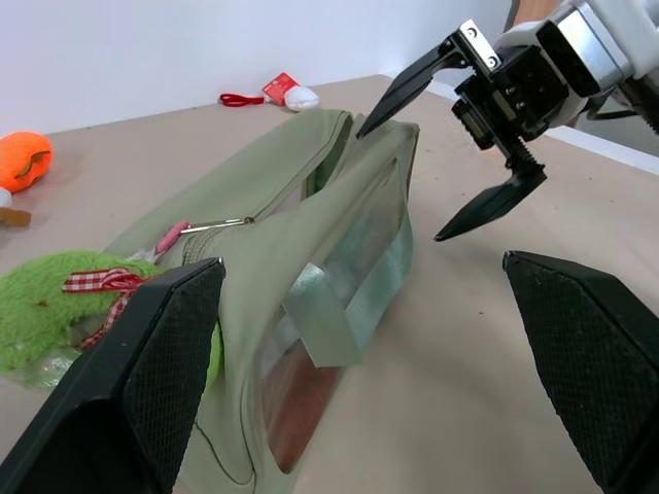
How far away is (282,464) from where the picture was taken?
23.0cm

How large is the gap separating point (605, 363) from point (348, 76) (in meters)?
0.906

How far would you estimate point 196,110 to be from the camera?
678 mm

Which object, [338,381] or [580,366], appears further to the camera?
[338,381]

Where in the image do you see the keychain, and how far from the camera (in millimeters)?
[46,310], 133 millimeters

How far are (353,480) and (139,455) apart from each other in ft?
0.667

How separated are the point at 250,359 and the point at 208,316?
0.166 ft

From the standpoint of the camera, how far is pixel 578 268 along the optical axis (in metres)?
0.081

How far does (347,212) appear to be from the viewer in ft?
0.606

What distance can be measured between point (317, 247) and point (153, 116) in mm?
573

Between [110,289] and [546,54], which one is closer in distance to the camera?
[110,289]

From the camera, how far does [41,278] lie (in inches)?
5.28

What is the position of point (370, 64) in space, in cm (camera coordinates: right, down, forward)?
(9.0, -41.0, 90.5)

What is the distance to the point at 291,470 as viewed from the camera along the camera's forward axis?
0.232 meters

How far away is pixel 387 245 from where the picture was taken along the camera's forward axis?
282 mm

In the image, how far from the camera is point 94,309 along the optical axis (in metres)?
0.137

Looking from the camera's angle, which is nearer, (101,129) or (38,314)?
(38,314)

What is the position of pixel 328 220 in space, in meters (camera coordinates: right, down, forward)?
(0.000, -0.011, 0.173)
